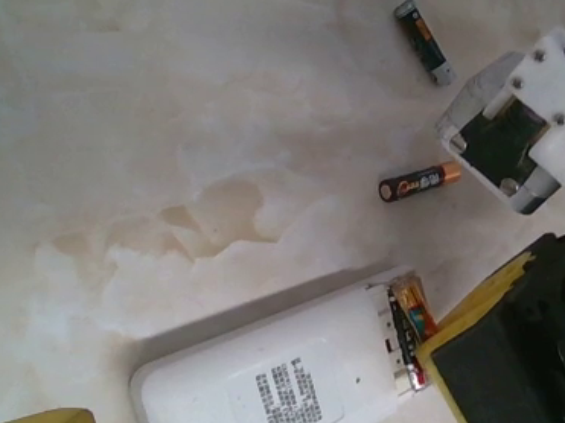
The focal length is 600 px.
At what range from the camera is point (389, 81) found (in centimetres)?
27.3

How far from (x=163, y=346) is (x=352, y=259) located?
0.086 metres

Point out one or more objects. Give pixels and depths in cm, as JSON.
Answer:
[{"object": "remote control", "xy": [268, 410], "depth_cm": 20.7}, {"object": "dark copper-tipped battery", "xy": [421, 180], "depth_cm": 26.2}]

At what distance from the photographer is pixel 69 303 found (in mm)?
198

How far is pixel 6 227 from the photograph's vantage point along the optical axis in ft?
0.631

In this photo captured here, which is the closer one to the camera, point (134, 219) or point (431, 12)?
point (134, 219)

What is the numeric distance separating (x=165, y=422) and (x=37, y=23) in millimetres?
136

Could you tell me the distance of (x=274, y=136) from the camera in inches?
9.48

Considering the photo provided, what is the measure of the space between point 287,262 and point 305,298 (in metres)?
0.017

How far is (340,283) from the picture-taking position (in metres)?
0.248

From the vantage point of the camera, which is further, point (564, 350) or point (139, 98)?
point (139, 98)

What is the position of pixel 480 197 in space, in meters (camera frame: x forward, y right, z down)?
(0.293, 0.099, -0.007)

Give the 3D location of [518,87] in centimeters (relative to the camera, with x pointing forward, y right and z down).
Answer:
(14.8, 6.0, -3.2)

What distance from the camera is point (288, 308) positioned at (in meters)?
0.235

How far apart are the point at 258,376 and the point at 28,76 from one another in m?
0.124

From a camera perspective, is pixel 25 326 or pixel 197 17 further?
pixel 197 17

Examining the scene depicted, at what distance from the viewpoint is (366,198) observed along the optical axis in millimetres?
259

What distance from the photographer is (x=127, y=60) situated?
216 mm
